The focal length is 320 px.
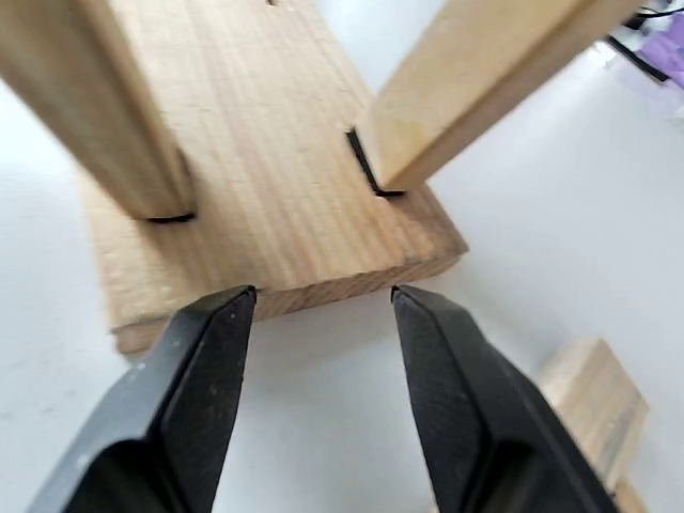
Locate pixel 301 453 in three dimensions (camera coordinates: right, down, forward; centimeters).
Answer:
(-1.1, 5.7, 10.4)

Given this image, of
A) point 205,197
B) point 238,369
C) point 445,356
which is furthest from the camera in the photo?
point 205,197

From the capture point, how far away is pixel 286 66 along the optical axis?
0.161 m

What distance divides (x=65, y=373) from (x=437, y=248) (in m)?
0.138

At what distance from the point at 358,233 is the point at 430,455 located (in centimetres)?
8.0

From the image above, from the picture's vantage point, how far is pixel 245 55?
0.155 m

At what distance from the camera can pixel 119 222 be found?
103 mm

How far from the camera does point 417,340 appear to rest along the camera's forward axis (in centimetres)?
8.0

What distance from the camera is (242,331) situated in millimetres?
87

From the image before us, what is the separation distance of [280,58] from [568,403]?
0.654ft

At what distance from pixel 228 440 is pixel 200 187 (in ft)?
0.271

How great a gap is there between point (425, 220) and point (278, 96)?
0.087 meters

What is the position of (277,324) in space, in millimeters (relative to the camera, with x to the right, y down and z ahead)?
(-22, 18, 122)

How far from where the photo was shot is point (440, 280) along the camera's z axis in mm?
156

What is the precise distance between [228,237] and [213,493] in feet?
0.238

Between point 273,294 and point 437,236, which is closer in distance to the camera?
point 273,294

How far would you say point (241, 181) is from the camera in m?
0.121

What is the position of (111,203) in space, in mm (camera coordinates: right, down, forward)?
(-72, -23, 105)

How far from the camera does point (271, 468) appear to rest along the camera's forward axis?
10.0 cm

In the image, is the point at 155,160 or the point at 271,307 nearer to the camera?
the point at 155,160

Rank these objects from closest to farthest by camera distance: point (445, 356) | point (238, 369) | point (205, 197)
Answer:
1. point (445, 356)
2. point (238, 369)
3. point (205, 197)

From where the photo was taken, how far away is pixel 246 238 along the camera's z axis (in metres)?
0.111

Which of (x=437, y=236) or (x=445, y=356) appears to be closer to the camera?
(x=445, y=356)
